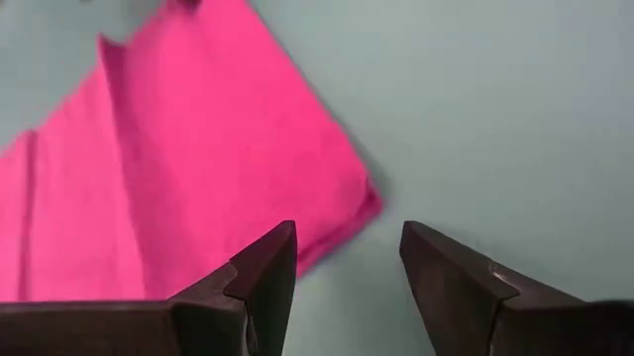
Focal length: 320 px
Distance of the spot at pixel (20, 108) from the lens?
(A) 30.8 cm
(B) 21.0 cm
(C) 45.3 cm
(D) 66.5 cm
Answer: A
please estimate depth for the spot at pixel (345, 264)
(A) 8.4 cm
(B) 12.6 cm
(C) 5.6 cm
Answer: B
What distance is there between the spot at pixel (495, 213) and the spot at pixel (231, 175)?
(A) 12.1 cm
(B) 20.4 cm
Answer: A
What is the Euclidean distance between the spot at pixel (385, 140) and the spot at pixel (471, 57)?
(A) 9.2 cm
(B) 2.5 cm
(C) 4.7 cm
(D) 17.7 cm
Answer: C
